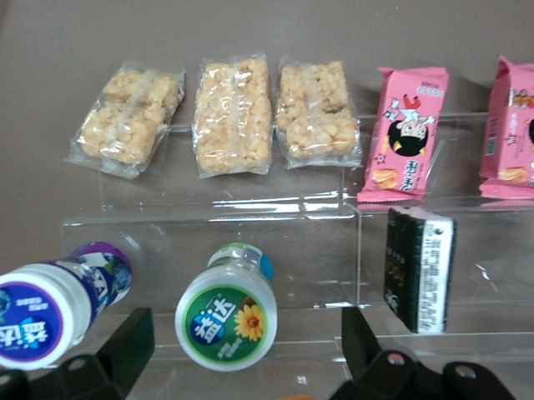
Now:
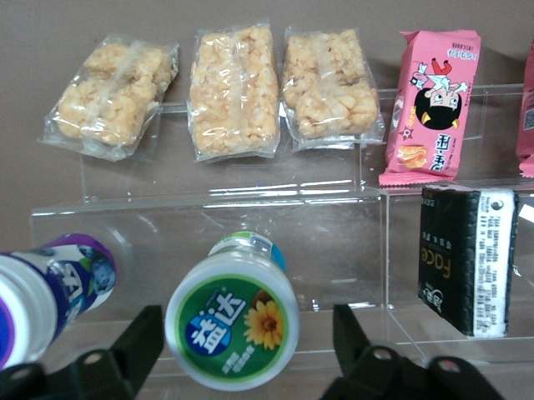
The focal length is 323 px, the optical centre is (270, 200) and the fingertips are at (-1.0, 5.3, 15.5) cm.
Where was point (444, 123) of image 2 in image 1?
[413, 151]
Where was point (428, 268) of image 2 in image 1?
[389, 277]
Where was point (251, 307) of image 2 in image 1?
[240, 309]
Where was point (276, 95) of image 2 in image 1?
[269, 121]
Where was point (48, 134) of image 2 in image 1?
[73, 154]
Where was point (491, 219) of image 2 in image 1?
[433, 242]
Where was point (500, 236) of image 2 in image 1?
[440, 255]
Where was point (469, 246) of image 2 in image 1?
[416, 262]
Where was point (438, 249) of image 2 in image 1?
[396, 262]
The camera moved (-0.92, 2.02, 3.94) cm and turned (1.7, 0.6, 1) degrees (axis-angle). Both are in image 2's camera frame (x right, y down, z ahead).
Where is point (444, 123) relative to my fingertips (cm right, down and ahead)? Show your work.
Match in image 1: (413, 151)
Lens distortion: small
Corrected for the turn = (413, 151) rotated by (-1.7, -0.6, -1) degrees = (408, 159)
Parallax in x = 408 - 444 = -36 px
Pixels from centre = 408 - 270 = 138 px
Depth = (focal length × move right - pixels from centre × move ahead) / parallax = (323 × (-0.92) - 138 × 3.94) / (-36) = (-297.16 - 543.72) / (-36) = -840.88 / (-36) = 23.4 cm
Right of the camera = (x - centre x) × depth / focal length = (444 - 270) × 23.4 / 323 = 12.6 cm
Down from the camera = (y - centre y) × depth / focal length = (123 - 200) × 23.4 / 323 = -5.6 cm
Offset = (right, down, depth) - fingertips = (12.6, -5.6, 23.4) - (-1.0, 5.3, 15.5) = (13.6, -10.9, 7.9) cm
Between the fingers? no
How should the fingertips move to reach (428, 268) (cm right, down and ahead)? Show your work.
Match in image 1: (389, 277)
Lens distortion: small
Corrected for the turn = (389, 277) rotated by (-1.7, -0.6, -1) degrees = (387, 285)
Parallax in x = 387 - 428 = -41 px
Pixels from centre = 387 - 270 = 117 px
Depth = (focal length × move right - pixels from centre × move ahead) / parallax = (323 × (-0.92) - 117 × 3.94) / (-41) = (-297.16 - 460.98) / (-41) = -758.14 / (-41) = 18.5 cm
Right of the camera = (x - centre x) × depth / focal length = (428 - 270) × 18.5 / 323 = 9.0 cm
Down from the camera = (y - centre y) × depth / focal length = (268 - 200) × 18.5 / 323 = 3.9 cm
Offset = (right, down, depth) - fingertips = (9.0, 3.9, 18.5) - (-1.0, 5.3, 15.5) = (10.0, -1.4, 3.0) cm
Between the fingers? no
